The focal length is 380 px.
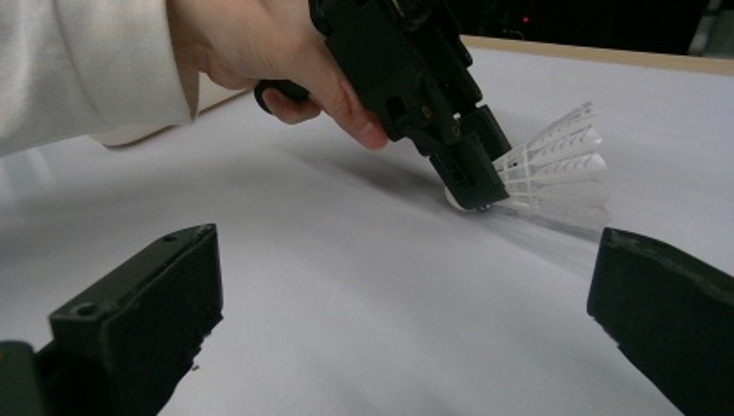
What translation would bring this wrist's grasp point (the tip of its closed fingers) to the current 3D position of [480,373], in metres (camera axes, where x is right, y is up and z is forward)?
(0.036, -0.056, 0.033)

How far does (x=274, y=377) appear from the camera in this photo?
159mm

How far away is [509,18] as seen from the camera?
1.394m

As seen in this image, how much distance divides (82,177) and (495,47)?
1.421 ft

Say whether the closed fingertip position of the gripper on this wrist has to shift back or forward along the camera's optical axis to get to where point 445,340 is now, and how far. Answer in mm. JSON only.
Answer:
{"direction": "forward", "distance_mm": 46}

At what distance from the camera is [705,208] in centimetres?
18.6

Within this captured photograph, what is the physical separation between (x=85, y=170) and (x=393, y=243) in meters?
0.307

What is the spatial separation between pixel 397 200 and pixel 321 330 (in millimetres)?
95

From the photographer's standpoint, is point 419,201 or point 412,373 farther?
point 419,201

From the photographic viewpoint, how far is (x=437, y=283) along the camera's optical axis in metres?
0.181

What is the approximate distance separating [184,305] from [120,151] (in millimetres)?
352

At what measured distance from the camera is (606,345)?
14.5 centimetres

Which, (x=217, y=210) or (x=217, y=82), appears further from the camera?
(x=217, y=210)

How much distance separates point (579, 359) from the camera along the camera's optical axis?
5.62 inches

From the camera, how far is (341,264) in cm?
20.1

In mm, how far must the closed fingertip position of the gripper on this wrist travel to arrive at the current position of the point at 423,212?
111

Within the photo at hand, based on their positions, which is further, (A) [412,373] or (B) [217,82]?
(B) [217,82]

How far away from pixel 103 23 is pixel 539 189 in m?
0.234

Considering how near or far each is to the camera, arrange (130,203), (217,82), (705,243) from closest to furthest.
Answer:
(705,243), (217,82), (130,203)

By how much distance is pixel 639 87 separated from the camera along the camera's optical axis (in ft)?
0.935

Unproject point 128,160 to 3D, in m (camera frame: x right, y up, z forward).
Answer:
(-0.216, 0.044, 0.340)

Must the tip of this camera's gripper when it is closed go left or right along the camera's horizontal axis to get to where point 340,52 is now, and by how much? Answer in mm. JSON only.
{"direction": "left", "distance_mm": 20}

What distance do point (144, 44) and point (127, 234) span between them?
0.129 meters

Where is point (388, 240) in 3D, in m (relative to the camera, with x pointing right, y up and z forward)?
(0.013, -0.017, 0.209)

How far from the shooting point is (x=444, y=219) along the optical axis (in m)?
0.214

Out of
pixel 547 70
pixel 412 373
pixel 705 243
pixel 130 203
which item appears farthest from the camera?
pixel 547 70

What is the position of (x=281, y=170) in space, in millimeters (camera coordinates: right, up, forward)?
(-63, 29, 281)
